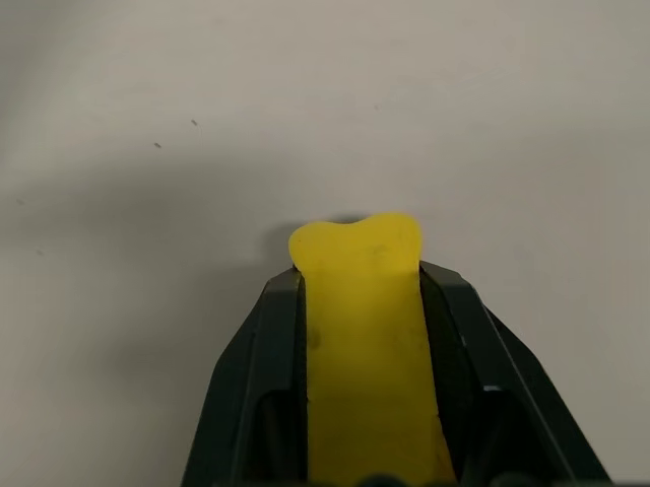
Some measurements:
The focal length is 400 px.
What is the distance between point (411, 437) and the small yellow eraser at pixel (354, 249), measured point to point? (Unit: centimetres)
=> 4.1 centimetres
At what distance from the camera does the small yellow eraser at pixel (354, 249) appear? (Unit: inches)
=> 3.7 inches
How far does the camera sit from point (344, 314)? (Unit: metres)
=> 0.087 metres
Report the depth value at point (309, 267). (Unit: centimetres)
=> 9.2 centimetres
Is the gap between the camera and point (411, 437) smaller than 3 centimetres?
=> no
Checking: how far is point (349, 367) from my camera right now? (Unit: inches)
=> 3.2 inches
